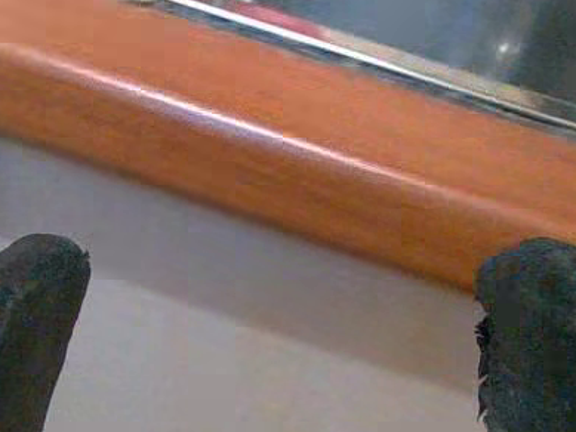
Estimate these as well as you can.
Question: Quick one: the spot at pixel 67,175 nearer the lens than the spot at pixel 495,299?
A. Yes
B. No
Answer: B

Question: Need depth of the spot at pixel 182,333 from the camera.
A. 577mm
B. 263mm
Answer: B

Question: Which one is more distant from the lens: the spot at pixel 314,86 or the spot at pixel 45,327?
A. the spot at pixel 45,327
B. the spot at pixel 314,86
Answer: B

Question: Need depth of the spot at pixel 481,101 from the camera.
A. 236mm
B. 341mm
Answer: A

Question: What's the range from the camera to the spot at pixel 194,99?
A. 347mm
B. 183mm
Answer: B

